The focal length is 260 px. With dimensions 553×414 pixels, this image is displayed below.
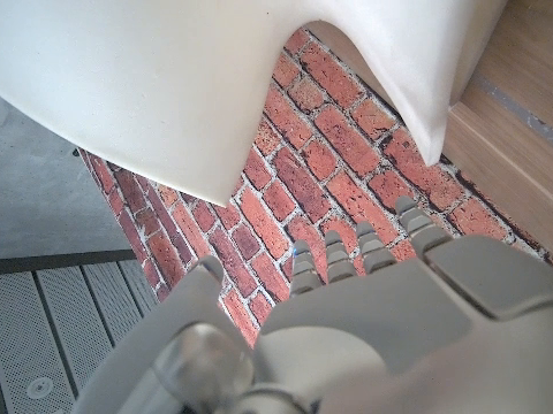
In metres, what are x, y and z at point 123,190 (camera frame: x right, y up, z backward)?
(-0.515, 0.051, -0.937)

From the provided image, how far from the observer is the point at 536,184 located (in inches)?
10.77

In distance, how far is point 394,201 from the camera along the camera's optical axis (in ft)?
1.655

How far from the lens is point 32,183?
1.146m

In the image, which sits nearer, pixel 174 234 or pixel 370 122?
pixel 370 122

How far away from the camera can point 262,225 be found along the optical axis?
0.652 m

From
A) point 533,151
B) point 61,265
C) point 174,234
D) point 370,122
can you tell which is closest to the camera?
point 533,151

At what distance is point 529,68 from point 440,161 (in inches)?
12.65

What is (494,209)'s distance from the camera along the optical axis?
422 mm

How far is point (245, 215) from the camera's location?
0.678m

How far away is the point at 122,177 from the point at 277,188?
2.020ft

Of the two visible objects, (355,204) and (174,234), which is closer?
(355,204)

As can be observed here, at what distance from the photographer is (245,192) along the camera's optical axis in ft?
2.237

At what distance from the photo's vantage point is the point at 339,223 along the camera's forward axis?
55.6 cm

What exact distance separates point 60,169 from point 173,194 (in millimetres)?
680

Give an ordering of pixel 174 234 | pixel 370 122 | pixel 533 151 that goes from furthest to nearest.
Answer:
pixel 174 234 > pixel 370 122 > pixel 533 151

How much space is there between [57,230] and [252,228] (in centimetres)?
124.3

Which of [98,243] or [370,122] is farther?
[98,243]

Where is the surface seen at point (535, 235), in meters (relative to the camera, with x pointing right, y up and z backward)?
(0.418, -0.042, -0.373)

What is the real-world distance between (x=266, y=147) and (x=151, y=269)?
51.2 centimetres

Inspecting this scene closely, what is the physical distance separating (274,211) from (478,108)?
44.8 centimetres

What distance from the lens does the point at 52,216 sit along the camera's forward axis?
130.9 centimetres

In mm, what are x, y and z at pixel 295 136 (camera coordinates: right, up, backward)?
(49, 157, -623)
